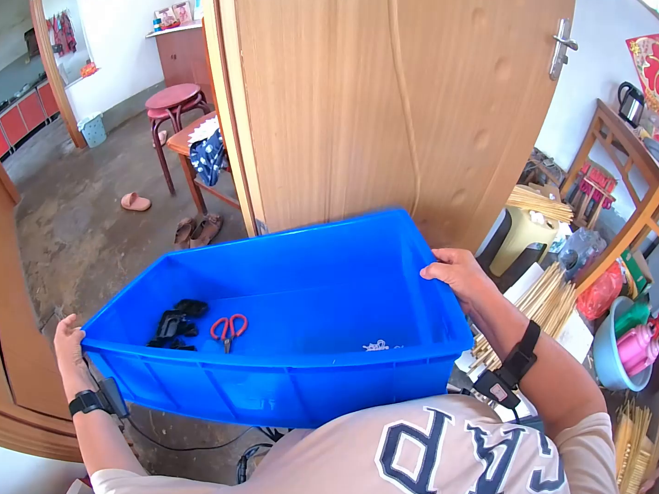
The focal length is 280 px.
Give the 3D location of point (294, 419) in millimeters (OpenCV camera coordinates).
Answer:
(-45, 246, 347)

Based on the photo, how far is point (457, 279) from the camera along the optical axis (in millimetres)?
341

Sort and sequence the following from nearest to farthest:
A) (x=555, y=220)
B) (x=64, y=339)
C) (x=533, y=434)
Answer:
(x=533, y=434)
(x=64, y=339)
(x=555, y=220)

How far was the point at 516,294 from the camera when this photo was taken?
76.8 centimetres

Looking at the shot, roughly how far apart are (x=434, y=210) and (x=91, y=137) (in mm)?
2452

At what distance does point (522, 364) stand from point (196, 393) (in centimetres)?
44.9

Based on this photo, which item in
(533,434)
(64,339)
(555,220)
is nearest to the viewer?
(533,434)

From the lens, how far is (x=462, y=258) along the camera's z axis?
0.359 meters

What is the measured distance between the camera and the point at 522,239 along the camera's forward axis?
950mm

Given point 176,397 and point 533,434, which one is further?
point 176,397

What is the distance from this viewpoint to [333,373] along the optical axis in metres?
0.291

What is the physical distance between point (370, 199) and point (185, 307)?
554 millimetres

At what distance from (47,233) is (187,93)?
117.9 cm

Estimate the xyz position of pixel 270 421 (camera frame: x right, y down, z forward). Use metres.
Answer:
(-0.084, 0.264, 0.362)

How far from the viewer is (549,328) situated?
2.112 feet

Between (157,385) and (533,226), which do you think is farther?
(533,226)

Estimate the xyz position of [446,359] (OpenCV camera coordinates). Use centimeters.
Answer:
(12.9, 12.2, 27.2)

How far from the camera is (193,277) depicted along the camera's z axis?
0.682 m

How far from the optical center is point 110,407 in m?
0.287

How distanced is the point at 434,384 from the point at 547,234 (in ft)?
3.226

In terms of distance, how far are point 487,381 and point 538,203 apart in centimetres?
93.2

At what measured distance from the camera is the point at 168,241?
1.074 metres

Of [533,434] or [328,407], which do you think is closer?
[533,434]
